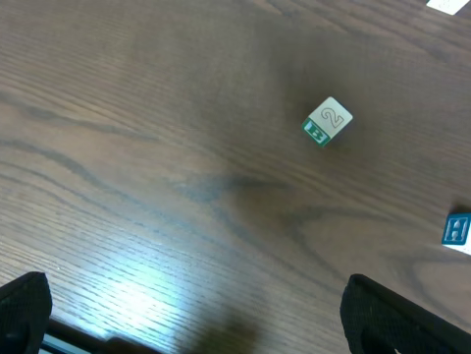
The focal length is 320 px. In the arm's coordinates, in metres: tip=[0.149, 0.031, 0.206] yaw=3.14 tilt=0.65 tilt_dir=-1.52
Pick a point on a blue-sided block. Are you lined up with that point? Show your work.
Blue-sided block: pixel (459, 220)
Spot straight below the gripper: (200, 255)
Gap right in the picture ≈ 0.235 m
Gap up in the picture ≈ 0.033 m
Picture right, in the arm's axes = (cos(yaw), sin(yaw)) = (cos(3.14), sin(3.14)) = (-1.000, 0.002)
Picture up, in the arm's axes = (-sin(yaw), cos(yaw)) = (-0.002, -1.000)
Move = gap right × picture right + gap up × picture up = 0.235 × (-1.000, 0.002) + 0.033 × (-0.002, -1.000) = (-0.235, -0.033) m
New position = tip + move = (0.149, 0.031) + (-0.235, -0.033) = (-0.086, -0.002) m
Distance to move = √((-0.235)² + (-0.033)²) = 0.237 m
Lined up (within 0.02 m)? 0.237 ≥ 0.02, so no
